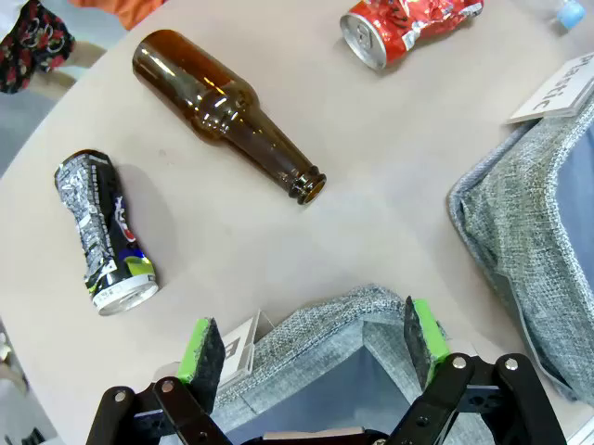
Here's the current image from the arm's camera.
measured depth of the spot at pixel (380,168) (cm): 24
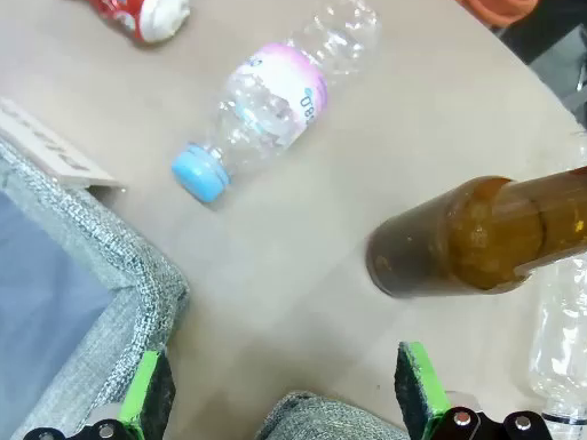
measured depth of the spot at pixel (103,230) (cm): 15
